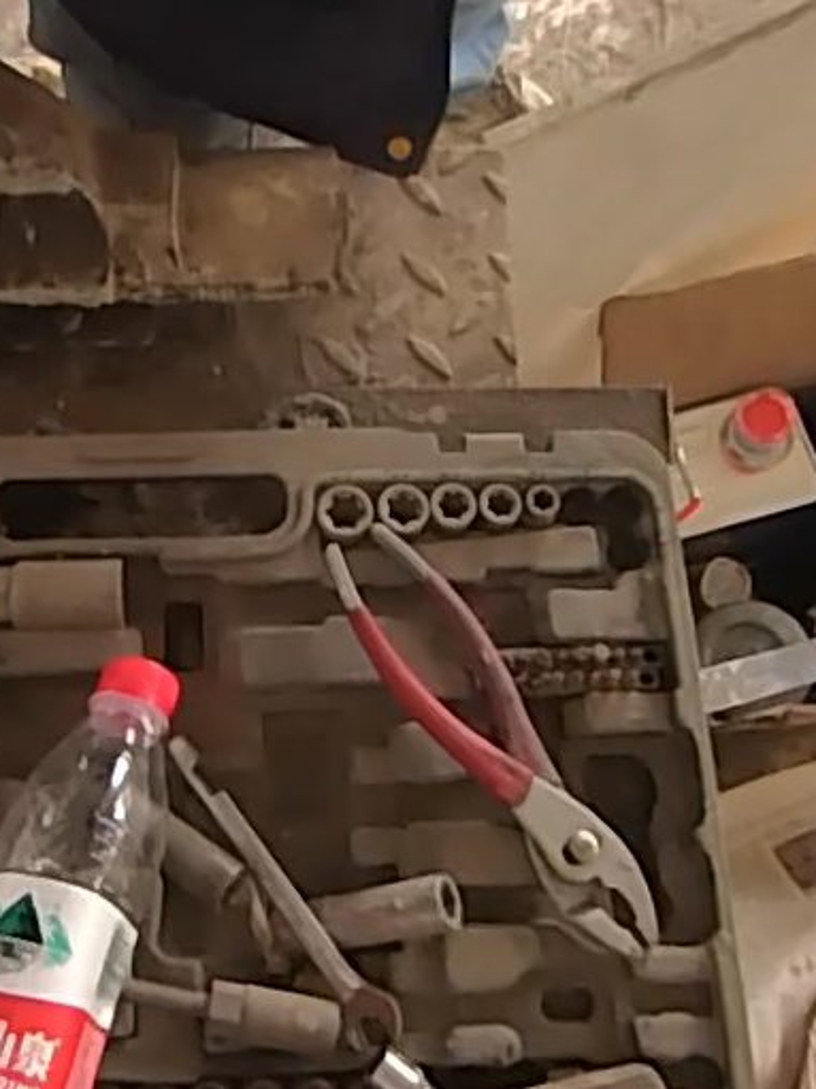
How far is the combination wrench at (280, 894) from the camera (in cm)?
49.4
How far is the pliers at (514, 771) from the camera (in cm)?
49.8
